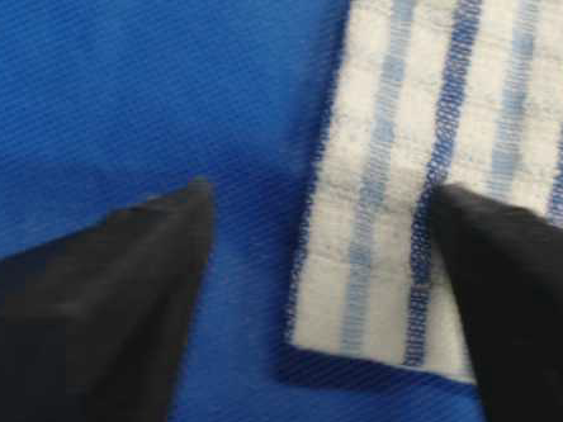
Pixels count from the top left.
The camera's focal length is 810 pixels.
From where this photo was taken, how far away is the spot at (x=52, y=46)?
15.9 centimeters
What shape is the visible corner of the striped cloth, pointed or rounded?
Pointed, roughly a right angle
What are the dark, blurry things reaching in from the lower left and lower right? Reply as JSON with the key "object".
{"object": "gripper fingers"}
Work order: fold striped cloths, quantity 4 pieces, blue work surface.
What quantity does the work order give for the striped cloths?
4 pieces
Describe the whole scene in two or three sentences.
A pale cloth with blue stripes lies on a deep blue woven fabric surface. Two dark, blurry gripper fingers reach in from the lower left and lower right, and the right one overlaps the cloth.
